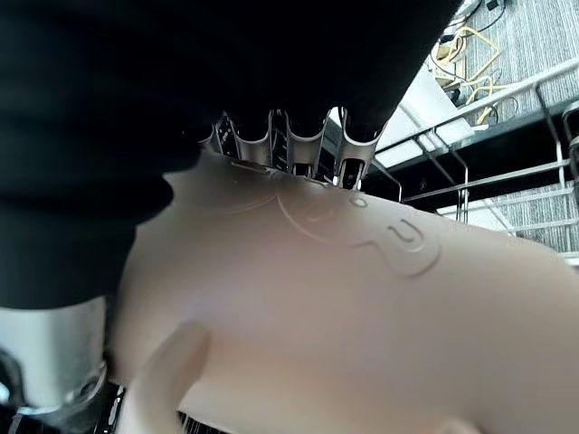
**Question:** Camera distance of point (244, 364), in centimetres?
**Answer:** I'd estimate 6.9cm.

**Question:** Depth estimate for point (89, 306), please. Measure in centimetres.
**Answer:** That's 6.0cm.

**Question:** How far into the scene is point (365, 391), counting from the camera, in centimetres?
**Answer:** Around 6.8cm.

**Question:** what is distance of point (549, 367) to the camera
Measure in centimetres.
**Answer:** 6.5cm, roughly.

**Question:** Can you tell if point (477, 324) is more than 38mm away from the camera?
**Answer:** Yep.

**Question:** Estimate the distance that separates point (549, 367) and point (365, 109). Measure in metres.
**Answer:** That's roughly 0.077m.

